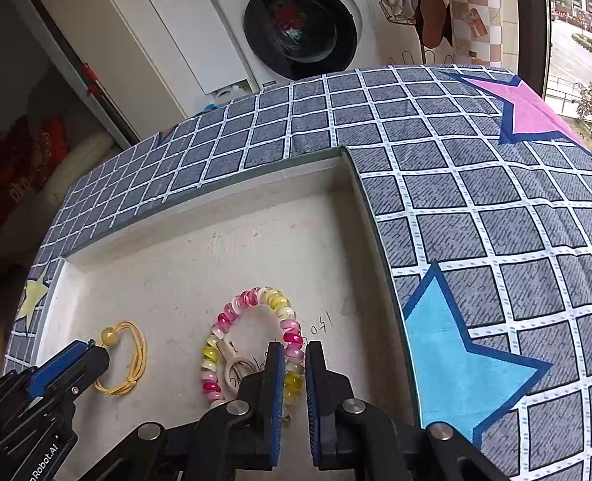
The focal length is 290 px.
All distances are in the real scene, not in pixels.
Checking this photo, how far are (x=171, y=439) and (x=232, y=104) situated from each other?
378 mm

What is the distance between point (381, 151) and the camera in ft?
0.701

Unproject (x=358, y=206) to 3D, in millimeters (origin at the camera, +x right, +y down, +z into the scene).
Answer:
(40, -22, 180)

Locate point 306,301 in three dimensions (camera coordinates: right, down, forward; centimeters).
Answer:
(0.6, 3.3, 15.2)

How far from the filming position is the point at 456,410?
0.324 feet

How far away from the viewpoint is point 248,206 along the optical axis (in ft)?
0.670

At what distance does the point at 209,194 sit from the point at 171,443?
0.166 m

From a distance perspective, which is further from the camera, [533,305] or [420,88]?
[420,88]

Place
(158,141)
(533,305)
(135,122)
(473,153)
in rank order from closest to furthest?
(533,305), (473,153), (158,141), (135,122)

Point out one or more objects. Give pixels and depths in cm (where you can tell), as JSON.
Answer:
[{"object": "shallow cream tray", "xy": [215, 203], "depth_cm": 20.0}, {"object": "pink star", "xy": [529, 110]}, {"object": "light blue star", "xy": [450, 347], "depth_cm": 11.7}, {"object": "beige hair clip", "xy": [233, 365], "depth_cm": 13.3}]

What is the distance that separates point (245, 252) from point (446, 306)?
12.6cm

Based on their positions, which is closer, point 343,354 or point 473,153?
point 343,354

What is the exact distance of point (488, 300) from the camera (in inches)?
4.86

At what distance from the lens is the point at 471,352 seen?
0.368ft

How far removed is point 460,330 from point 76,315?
31.4 cm

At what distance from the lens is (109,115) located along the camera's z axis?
0.970m

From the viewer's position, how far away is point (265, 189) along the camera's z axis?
0.639 ft

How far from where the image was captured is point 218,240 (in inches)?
7.96
